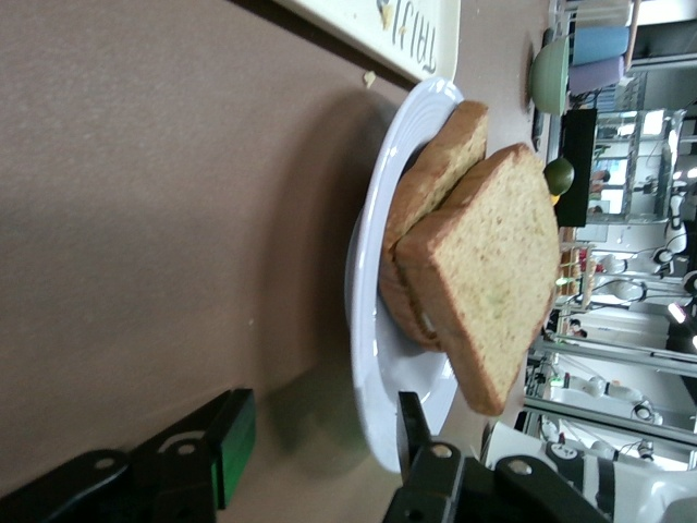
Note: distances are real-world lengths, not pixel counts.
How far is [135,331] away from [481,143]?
0.211 meters

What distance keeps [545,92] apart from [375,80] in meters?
0.656

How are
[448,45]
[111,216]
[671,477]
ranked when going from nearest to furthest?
[111,216]
[448,45]
[671,477]

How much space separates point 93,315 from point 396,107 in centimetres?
21.1

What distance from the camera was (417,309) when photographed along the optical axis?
0.229m

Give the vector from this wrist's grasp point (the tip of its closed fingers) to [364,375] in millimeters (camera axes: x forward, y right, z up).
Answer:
(2, 15, 19)

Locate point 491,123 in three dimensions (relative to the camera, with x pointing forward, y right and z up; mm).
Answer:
(511, 170, 173)

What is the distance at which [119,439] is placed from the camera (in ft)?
0.374

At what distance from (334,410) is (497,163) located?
0.529ft

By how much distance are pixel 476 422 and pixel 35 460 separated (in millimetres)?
609

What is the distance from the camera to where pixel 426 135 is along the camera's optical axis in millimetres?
221

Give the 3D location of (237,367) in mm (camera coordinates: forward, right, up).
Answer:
(153, -41, -37)

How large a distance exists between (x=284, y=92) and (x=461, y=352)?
0.149 m

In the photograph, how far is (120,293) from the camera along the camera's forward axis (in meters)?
0.110

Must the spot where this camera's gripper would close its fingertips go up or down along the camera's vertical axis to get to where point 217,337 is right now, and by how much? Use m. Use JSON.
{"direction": "up", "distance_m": 0.038}

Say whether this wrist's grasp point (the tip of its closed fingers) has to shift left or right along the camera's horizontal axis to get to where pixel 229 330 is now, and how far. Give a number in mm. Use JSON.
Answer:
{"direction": "left", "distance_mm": 33}

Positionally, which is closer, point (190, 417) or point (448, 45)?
point (190, 417)

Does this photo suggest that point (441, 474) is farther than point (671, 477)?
No

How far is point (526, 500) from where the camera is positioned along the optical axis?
0.094 m

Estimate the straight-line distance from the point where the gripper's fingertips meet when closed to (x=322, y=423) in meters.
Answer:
0.051

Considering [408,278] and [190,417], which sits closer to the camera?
[190,417]

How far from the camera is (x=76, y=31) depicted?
0.312 ft

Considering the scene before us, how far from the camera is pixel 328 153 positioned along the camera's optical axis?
0.635 feet

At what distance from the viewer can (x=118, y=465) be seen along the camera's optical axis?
0.105m

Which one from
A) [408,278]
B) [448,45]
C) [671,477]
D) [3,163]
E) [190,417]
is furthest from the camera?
[671,477]

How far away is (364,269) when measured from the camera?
6.27 inches

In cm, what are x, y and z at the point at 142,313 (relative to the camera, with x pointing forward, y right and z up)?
(11.7, -5.8, -1.3)
